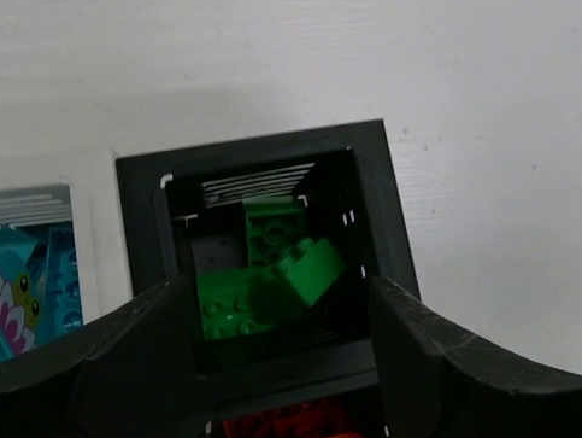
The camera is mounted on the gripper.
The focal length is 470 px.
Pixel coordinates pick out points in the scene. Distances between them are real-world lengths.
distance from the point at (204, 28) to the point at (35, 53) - 109 mm
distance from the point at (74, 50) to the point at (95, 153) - 171 mm
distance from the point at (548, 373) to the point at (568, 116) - 348 mm
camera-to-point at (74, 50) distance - 308 mm
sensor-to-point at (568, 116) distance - 356 mm
